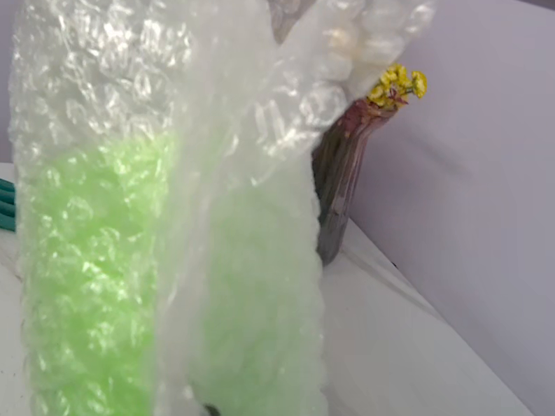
I'd like the distance from the camera to the surface at [497, 255]. Give it in centimetres. Leave out the unit.
65.3
Could you estimate how far the surface at [496, 340] is from the camera? Give it in centimetres. Leave out the unit.
64.8
Straight-line distance, the surface at [496, 340] to the surface at [58, 105]? Give it in centimetres. Leave out the unit.
64.0
How far is the surface at [458, 173] beyond the surface at [538, 379] as seen from the camera? Give it in centimetres. Leave out the unit.
9.2
How far is the surface at [29, 79] from where the picture was taken? Give it in centimetres. Leave out the unit.
11.8
